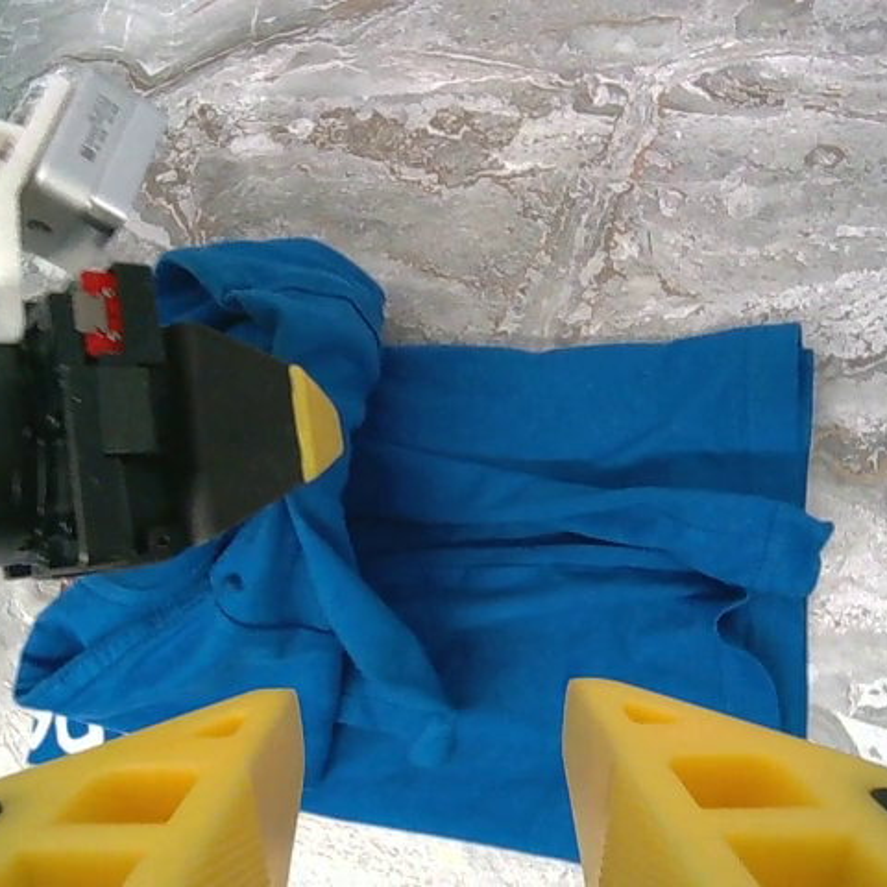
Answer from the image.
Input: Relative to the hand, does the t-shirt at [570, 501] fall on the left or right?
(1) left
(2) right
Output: 2
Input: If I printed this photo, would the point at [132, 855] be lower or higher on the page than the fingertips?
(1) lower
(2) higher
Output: 1
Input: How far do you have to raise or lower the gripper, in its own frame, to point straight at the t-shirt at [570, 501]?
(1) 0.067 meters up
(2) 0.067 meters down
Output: 2
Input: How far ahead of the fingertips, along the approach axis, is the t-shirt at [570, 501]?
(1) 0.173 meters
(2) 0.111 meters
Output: 1
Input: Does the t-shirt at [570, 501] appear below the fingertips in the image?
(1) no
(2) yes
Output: 1
